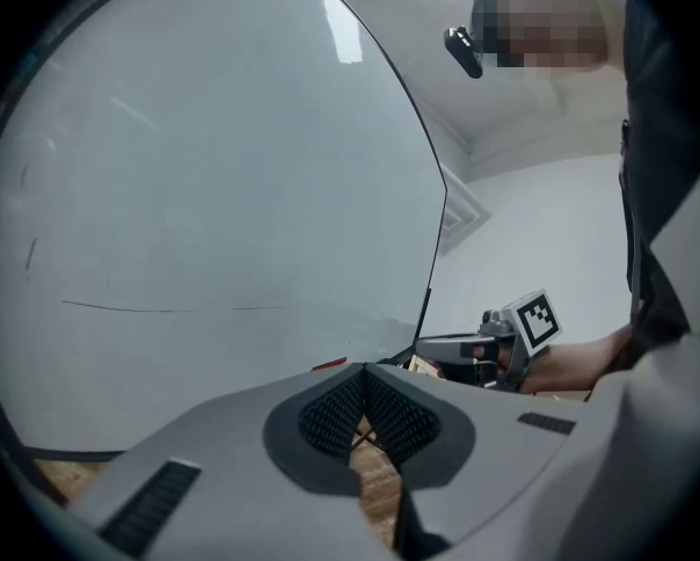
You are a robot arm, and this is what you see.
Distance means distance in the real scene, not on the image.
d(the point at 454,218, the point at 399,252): 66 in
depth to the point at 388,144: 14 in
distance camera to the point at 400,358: 27 in
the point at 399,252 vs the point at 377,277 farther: the point at 399,252
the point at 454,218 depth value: 67 in
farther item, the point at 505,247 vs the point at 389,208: the point at 505,247
